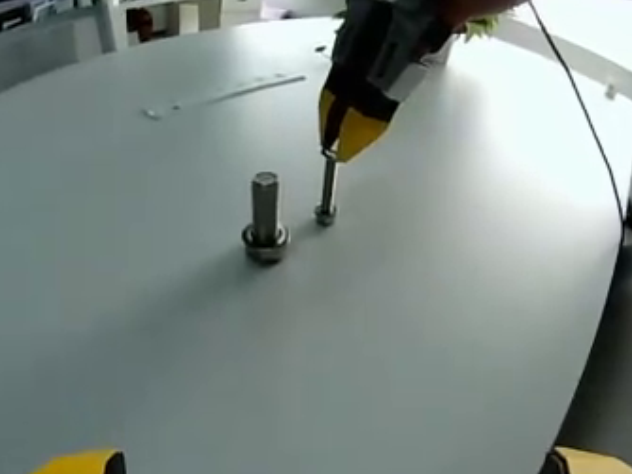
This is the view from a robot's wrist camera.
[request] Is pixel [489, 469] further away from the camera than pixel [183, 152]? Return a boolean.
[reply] false
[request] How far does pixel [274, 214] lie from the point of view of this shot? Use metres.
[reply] Approximately 0.285 metres.
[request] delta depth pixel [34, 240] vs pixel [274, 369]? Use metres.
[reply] It's 0.076 metres deeper.
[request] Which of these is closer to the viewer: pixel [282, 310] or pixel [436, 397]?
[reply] That's pixel [436, 397].
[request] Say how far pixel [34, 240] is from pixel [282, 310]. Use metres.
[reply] 0.248 metres
